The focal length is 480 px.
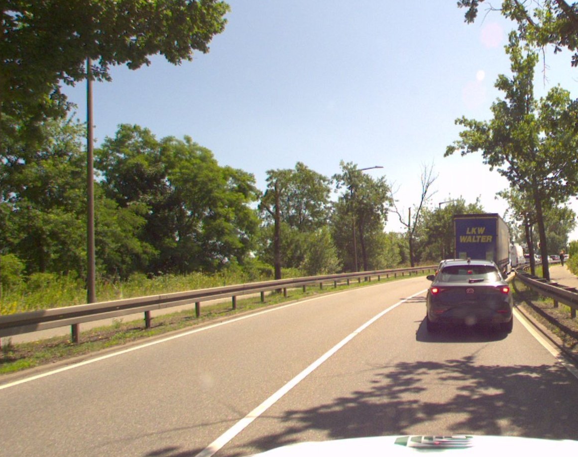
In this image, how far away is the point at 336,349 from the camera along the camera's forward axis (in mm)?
8028

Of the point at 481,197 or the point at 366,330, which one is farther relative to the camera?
the point at 481,197

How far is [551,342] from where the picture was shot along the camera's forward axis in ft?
24.1

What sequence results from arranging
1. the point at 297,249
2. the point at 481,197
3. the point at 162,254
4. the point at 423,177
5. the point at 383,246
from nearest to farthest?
the point at 162,254
the point at 423,177
the point at 383,246
the point at 297,249
the point at 481,197

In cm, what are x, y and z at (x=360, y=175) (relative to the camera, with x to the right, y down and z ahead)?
(483, -348, 3208)

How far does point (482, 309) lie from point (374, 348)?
2146 mm

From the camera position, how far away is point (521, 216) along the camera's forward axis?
27723 mm

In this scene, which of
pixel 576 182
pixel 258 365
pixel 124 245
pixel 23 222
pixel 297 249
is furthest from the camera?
pixel 297 249

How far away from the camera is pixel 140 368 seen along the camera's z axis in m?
7.63

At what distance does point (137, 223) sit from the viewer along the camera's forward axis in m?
33.4

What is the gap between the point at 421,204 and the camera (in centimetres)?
4238

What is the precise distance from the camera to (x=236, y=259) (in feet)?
132

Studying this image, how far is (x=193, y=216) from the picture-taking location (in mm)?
37863

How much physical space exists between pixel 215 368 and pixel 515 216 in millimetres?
25195

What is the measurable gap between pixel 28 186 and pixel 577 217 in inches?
1193

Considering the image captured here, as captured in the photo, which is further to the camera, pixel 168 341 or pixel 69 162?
pixel 69 162

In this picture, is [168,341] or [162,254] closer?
[168,341]

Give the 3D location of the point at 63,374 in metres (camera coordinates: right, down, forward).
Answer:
(-2.90, 1.98, 7.64)

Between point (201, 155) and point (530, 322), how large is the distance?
3201 cm

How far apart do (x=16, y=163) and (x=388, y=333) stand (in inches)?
1005

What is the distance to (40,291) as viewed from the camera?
19886mm

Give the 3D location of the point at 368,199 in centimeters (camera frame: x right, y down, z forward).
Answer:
(519, -188, 3098)

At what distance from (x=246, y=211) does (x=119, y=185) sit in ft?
27.3
